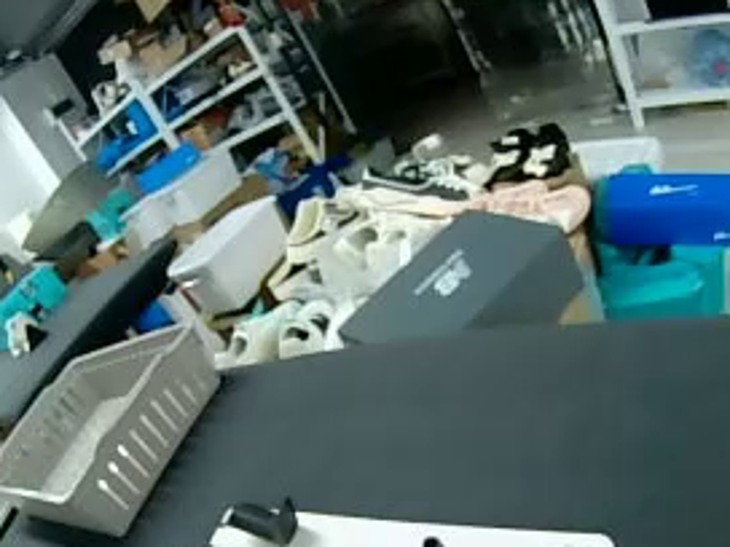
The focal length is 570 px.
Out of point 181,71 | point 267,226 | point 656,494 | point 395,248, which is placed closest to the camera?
point 656,494

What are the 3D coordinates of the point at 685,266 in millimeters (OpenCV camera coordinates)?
(699, -53, 1123)

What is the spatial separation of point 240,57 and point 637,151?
290.5 cm

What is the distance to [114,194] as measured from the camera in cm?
365.4

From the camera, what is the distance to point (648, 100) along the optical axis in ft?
8.788

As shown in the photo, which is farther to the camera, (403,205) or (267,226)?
(267,226)

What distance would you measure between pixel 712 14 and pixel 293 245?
7.808ft

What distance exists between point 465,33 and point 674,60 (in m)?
1.801

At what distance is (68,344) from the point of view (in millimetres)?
1306

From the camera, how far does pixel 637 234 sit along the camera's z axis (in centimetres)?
119.3

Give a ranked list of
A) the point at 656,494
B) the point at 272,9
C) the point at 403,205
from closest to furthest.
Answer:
the point at 656,494, the point at 403,205, the point at 272,9

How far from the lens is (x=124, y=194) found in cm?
367.1

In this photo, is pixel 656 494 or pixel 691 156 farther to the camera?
pixel 691 156

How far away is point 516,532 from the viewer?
0.901 ft

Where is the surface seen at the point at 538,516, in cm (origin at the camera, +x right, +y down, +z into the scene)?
(9.8, 13.5, 28.6)

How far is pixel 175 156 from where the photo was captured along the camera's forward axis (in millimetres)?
2804

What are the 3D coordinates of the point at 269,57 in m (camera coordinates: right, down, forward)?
(-0.631, -1.434, 3.480)

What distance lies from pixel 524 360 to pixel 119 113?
482.7cm

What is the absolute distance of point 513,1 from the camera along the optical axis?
3.710m

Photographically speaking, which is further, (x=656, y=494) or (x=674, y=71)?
(x=674, y=71)

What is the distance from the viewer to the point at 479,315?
73.9cm

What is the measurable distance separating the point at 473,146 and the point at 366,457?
325.5 cm

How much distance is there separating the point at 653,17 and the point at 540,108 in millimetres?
1279
